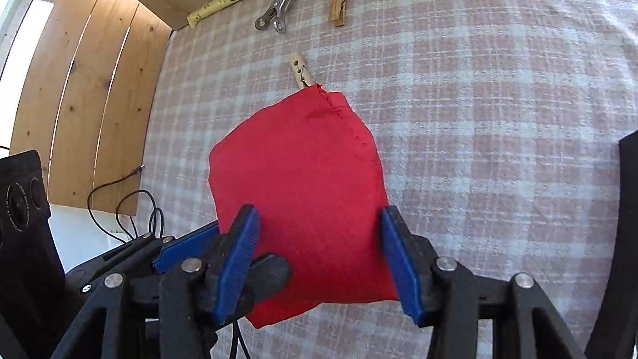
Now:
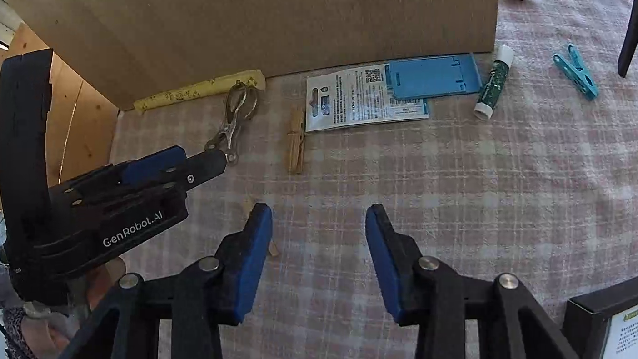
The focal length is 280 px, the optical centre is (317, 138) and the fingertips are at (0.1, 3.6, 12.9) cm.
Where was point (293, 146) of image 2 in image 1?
[335, 3]
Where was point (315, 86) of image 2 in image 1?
out of view
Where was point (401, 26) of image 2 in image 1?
out of view
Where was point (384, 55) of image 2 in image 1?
out of view
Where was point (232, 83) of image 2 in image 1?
out of view
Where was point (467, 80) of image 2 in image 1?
out of view
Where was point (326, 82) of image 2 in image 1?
out of view
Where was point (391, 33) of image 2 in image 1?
out of view
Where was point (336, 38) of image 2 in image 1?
out of view
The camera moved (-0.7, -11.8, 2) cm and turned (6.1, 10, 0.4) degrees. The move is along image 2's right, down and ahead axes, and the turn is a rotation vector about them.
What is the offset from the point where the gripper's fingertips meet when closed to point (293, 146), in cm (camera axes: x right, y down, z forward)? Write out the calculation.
Match in image 1: (335, 3)
Lens distortion: too large to triangulate
Depth by eye ~ 26.9 cm
Right of the camera = (x - centre x) * depth / focal length = (293 - 317) * 26.9 / 280 = -2.3 cm
Down from the camera = (y - centre y) * depth / focal length = (146 - 138) * 26.9 / 280 = 0.8 cm
From the fingertips = (right, down, depth) - fingertips = (-2.3, 0.8, 26.9) - (0.1, 3.6, 12.9) = (-2.4, -2.8, 14.0) cm
If I closed now, would that point be between the fingertips? no
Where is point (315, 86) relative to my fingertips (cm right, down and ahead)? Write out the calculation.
Match in image 1: out of view, so can't triangulate
Depth by eye ~ 27.5 cm
Right of the camera = (x - centre x) * depth / focal length = (315 - 317) * 27.5 / 280 = -0.2 cm
Down from the camera = (y - centre y) * depth / focal length = (86 - 138) * 27.5 / 280 = -5.1 cm
From the fingertips = (right, down, depth) - fingertips = (-0.2, -5.1, 27.5) - (0.1, 3.6, 12.9) = (-0.3, -8.7, 14.6) cm
If I closed now, would that point be between the fingertips? no
